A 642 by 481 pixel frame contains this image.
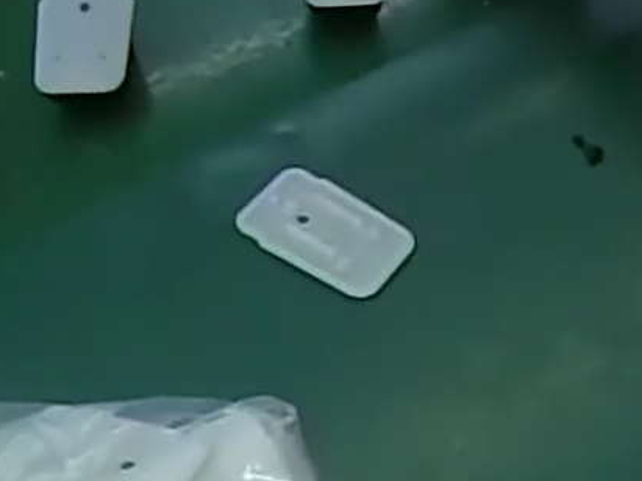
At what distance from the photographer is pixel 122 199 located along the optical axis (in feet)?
1.609

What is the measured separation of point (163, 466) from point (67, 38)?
0.731 feet

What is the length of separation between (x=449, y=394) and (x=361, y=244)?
0.135 m

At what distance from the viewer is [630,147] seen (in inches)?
19.00

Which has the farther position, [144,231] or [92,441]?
[144,231]

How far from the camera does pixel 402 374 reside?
21.09 inches

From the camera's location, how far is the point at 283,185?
456mm

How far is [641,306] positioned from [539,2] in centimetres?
16.3

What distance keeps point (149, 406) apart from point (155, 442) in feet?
0.061

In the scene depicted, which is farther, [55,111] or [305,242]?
[55,111]

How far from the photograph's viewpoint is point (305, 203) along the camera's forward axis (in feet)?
1.480

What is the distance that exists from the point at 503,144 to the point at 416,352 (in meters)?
0.112

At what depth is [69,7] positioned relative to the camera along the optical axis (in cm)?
49.1

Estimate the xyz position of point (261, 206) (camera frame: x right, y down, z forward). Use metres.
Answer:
(-0.025, -0.014, 0.446)

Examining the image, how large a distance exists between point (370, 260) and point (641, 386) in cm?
17.8

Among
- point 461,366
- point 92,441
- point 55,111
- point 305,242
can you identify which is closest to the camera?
point 92,441

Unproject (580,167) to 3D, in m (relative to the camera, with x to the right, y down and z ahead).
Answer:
(0.118, -0.033, 0.480)

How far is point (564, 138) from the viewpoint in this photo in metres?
0.490

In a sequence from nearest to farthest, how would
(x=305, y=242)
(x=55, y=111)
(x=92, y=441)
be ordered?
1. (x=92, y=441)
2. (x=305, y=242)
3. (x=55, y=111)

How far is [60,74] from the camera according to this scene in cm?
48.6

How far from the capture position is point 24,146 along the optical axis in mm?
485

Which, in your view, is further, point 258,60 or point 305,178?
point 258,60

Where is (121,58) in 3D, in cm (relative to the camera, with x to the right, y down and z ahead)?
(-9.1, -8.3, 48.0)
